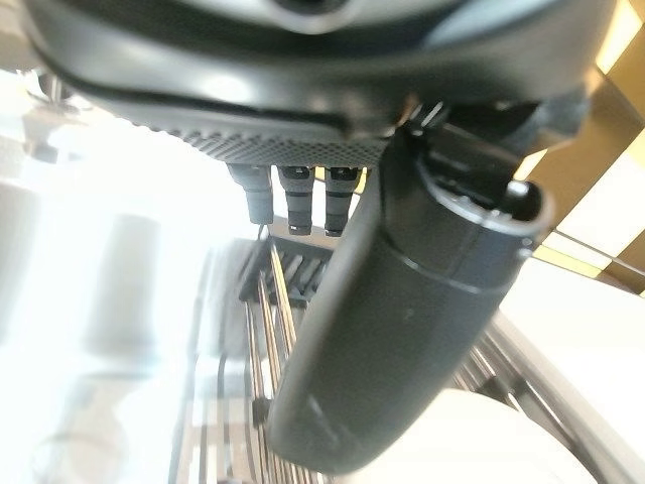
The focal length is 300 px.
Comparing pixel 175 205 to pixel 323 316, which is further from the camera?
pixel 175 205

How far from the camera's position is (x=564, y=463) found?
0.649 ft

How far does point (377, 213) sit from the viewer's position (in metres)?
0.054

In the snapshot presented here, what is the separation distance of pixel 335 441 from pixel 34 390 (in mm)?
398

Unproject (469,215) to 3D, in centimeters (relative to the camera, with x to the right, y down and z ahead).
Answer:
(1.9, -0.6, 4.5)

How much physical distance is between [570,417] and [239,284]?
31.0 cm

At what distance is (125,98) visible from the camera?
0.051 metres

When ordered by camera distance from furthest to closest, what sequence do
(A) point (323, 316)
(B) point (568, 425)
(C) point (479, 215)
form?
(B) point (568, 425), (A) point (323, 316), (C) point (479, 215)

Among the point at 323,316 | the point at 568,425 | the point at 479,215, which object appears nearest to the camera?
the point at 479,215

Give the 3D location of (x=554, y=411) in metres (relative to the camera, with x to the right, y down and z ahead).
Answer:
(0.179, 0.128, 0.254)

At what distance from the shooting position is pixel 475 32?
0.127 feet

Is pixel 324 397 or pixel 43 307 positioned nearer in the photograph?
pixel 324 397

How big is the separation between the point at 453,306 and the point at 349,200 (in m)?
0.096

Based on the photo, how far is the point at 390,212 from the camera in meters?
0.052

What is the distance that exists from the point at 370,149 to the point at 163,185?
0.241 m

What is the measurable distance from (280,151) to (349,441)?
0.232 ft

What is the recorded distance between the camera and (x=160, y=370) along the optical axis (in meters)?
0.358

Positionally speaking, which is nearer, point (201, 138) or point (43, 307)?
point (201, 138)

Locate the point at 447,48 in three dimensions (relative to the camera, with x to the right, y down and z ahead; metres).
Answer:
(0.015, -0.027, 0.041)

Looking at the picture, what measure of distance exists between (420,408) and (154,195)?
0.883 ft

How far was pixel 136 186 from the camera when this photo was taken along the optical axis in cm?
25.1

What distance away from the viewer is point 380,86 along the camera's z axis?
47mm

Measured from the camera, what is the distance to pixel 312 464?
83mm
